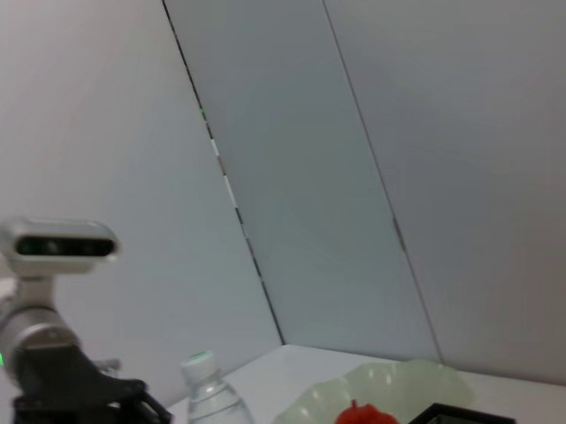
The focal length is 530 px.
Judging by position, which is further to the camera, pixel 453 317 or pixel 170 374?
pixel 170 374

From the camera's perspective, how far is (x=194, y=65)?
104.5 centimetres

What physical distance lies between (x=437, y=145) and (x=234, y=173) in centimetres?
50.1

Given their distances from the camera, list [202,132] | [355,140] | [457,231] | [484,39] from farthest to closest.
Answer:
[202,132]
[355,140]
[457,231]
[484,39]

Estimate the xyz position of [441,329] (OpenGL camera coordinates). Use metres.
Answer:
(0.204, -0.155, -0.719)

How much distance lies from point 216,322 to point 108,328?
0.20 metres

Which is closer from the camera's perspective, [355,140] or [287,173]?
[355,140]

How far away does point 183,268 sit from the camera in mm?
1014

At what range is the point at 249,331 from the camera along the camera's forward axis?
106.3cm

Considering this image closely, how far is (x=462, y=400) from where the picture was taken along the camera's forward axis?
0.54m

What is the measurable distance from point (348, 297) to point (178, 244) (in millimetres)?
349

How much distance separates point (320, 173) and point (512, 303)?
0.34 metres

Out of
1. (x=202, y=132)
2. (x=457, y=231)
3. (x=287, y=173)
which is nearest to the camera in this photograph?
(x=457, y=231)

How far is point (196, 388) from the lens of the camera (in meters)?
0.49

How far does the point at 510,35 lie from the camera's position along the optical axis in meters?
0.52

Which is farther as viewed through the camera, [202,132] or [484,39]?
[202,132]

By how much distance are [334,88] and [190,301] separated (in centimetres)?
50.1

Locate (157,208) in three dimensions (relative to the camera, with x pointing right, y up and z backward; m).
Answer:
(-0.245, 0.008, -1.002)

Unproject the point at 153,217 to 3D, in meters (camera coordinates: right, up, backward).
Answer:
(-0.252, -0.009, -0.996)

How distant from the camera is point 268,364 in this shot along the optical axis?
996 mm

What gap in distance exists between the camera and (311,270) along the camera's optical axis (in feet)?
3.05

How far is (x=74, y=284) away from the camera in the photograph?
922mm

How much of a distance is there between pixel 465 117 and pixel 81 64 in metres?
0.70
